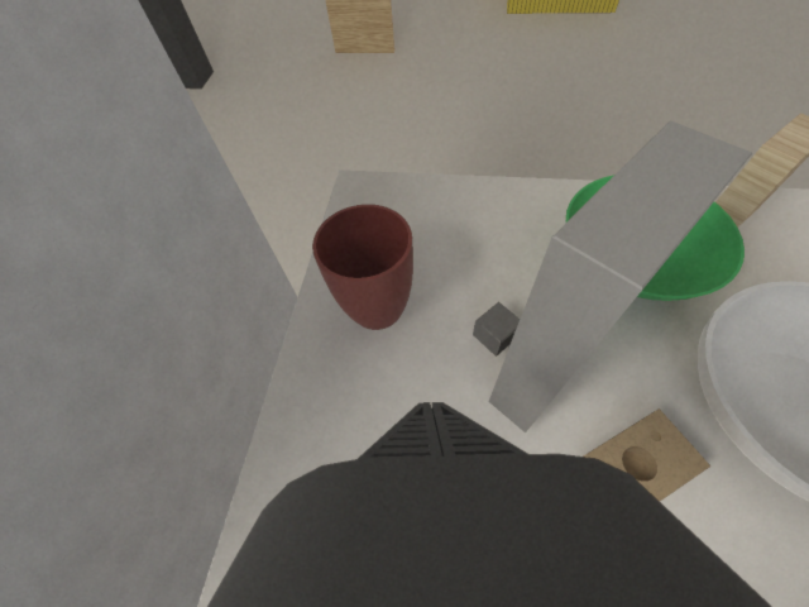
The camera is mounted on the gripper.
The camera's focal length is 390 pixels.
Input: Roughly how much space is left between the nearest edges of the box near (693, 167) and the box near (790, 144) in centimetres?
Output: 22
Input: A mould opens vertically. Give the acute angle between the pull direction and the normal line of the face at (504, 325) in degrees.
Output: 0
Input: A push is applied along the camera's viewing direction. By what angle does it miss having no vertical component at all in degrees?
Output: 58
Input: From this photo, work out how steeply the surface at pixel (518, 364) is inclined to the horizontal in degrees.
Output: 90
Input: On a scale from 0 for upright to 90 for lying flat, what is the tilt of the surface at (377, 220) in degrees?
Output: 1
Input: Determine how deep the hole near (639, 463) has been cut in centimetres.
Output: 2
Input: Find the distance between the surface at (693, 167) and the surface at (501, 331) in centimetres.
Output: 21
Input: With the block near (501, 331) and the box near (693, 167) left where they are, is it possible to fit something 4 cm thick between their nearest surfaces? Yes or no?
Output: No.
